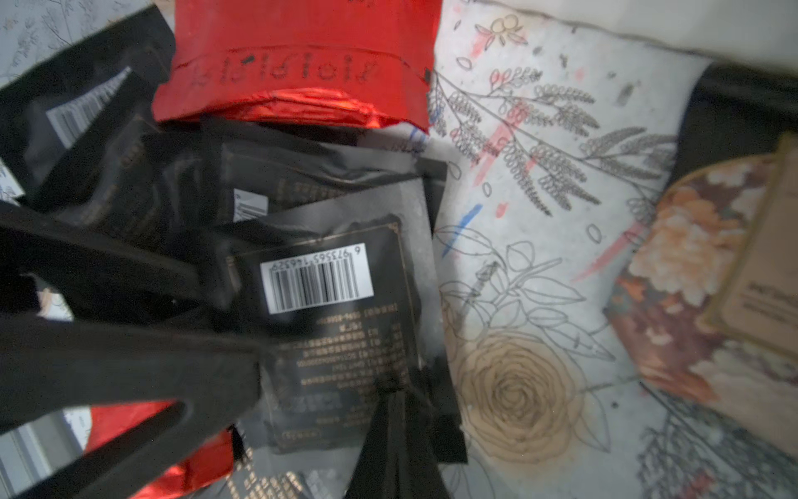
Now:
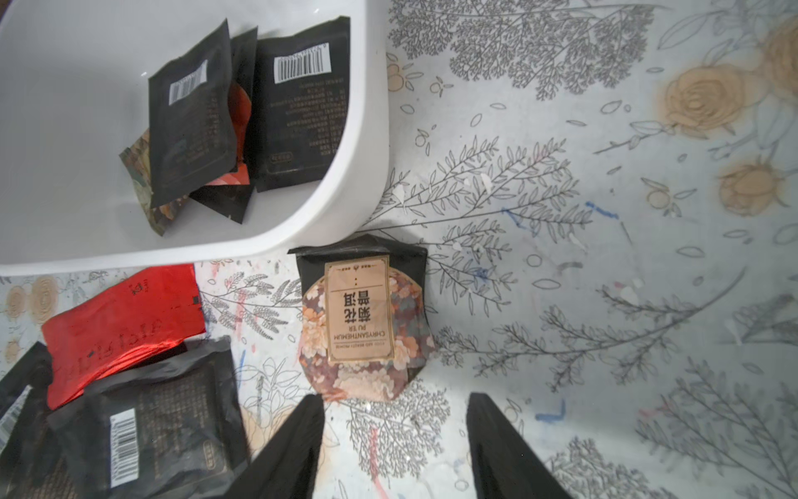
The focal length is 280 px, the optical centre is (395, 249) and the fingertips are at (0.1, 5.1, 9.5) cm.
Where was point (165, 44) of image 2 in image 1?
out of view
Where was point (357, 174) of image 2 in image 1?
out of view
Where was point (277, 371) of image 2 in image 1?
[534, 271]
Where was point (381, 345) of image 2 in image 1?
out of view
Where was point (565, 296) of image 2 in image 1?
out of view
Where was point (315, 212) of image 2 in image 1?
out of view
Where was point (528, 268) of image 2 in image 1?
out of view
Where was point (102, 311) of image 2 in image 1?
[287, 2]
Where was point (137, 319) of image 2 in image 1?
[343, 43]
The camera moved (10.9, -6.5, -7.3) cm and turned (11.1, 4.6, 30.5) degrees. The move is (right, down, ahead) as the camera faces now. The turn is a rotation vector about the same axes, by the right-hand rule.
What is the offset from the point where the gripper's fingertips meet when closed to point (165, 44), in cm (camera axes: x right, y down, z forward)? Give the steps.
Same point in image 1: out of view, so can't triangulate
Estimated depth ≈ 19.6 cm
Right of the camera ≈ -16.2 cm
Down from the camera ≈ -13.5 cm
From the fingertips = (right, down, depth) − fingertips = (-16.2, -13.5, 19.6) − (0.1, 5.1, 9.5) = (-16.3, -18.6, 10.1) cm
Between the fingers? no
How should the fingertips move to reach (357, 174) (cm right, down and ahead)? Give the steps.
Same point in image 1: out of view, so can't triangulate
Estimated depth ≈ 10.0 cm
Right of the camera ≈ -1.4 cm
Down from the camera ≈ -2.5 cm
From the fingertips = (right, down, depth) − fingertips = (-1.4, -2.5, 10.0) − (0.1, 5.1, 9.5) = (-1.5, -7.6, 0.5) cm
Between the fingers? no
